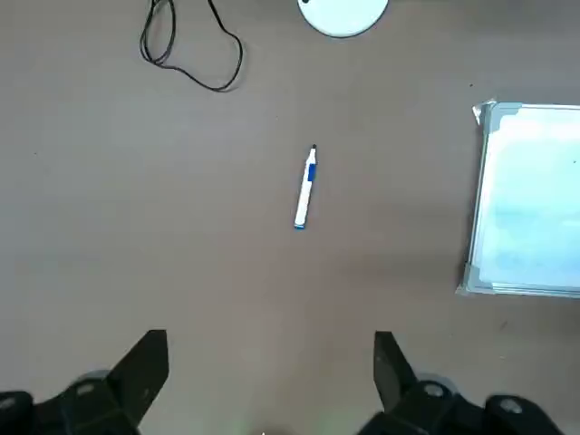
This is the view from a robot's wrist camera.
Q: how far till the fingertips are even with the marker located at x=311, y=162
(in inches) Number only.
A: 16.4
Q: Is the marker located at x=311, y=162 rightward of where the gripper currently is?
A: yep
